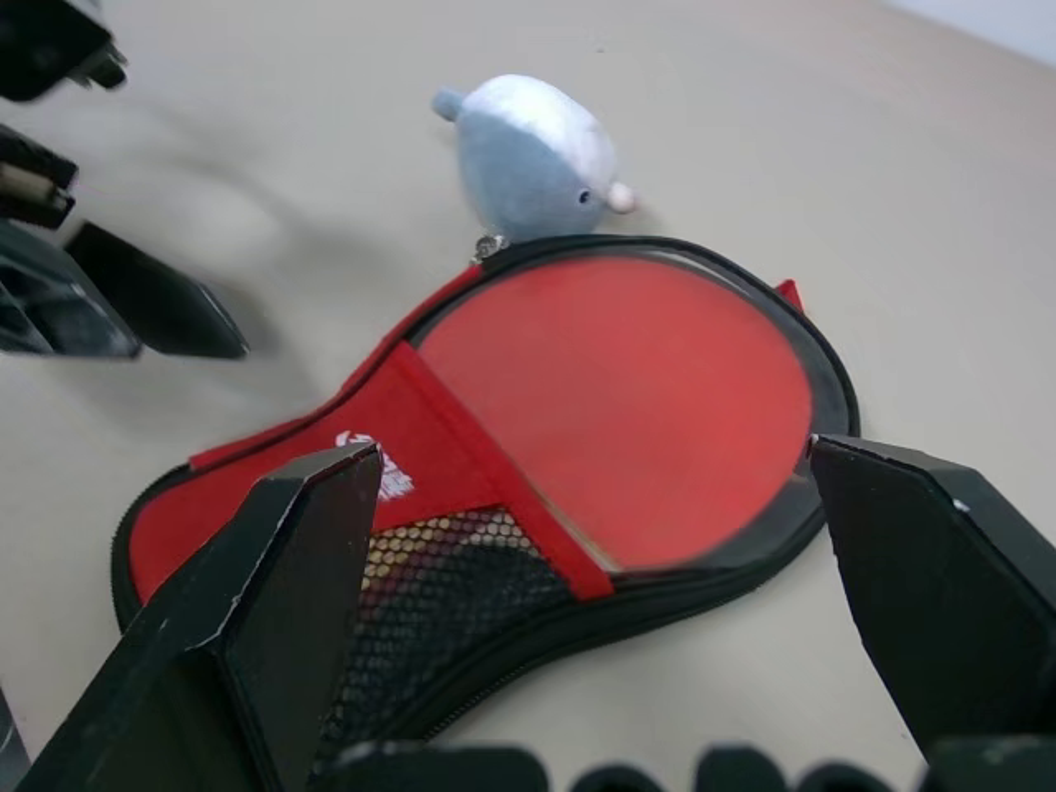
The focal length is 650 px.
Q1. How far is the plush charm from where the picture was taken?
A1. Roughly 232 mm.

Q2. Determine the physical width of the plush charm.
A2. Roughly 55 mm.

